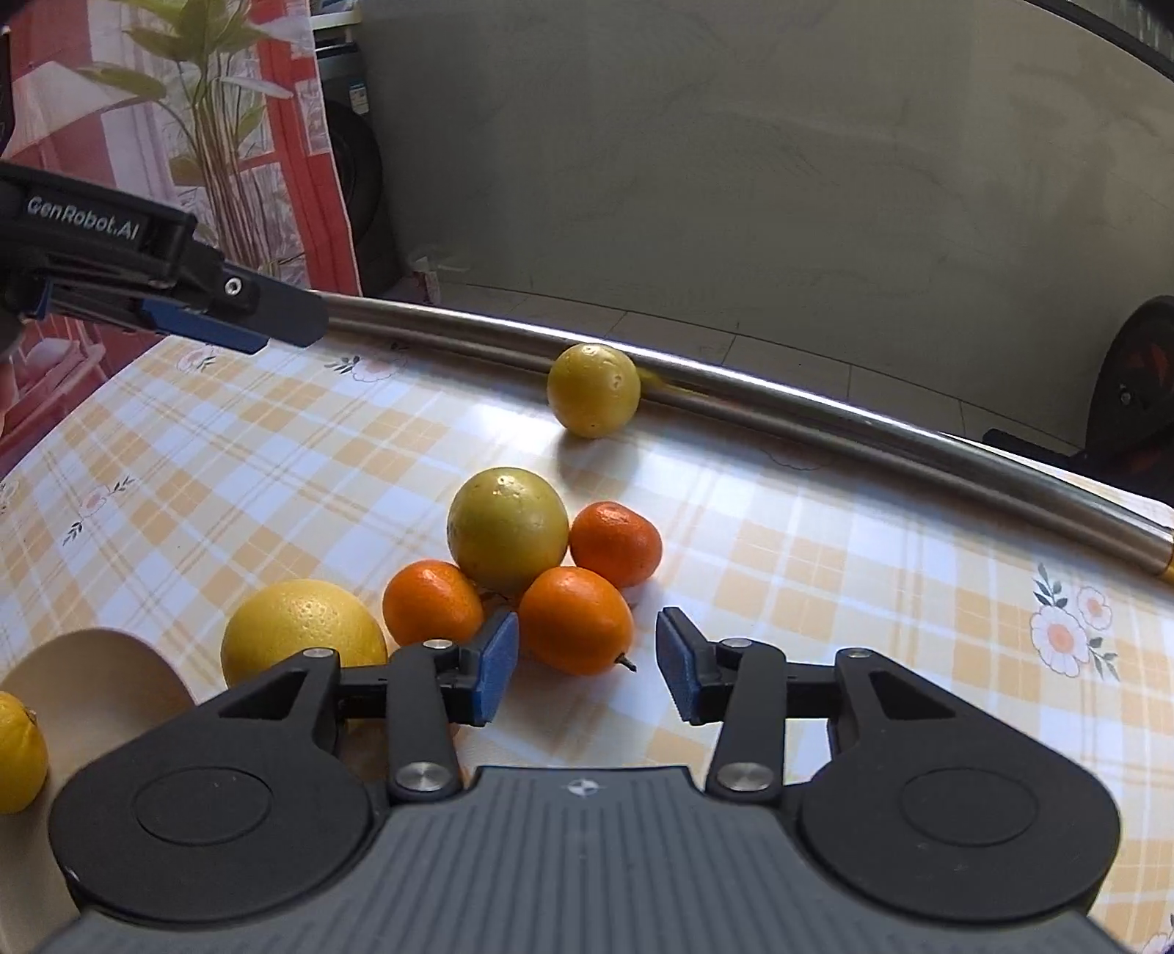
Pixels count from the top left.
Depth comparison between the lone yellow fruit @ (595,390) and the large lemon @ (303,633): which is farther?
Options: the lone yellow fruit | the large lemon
the lone yellow fruit
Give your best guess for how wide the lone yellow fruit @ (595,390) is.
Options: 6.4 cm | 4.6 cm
4.6 cm
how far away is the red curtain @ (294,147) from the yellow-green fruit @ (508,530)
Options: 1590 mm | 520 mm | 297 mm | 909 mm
909 mm
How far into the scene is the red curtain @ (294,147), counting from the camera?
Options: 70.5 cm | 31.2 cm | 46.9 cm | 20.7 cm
70.5 cm
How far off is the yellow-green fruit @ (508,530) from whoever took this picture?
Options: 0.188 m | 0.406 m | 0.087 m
0.188 m
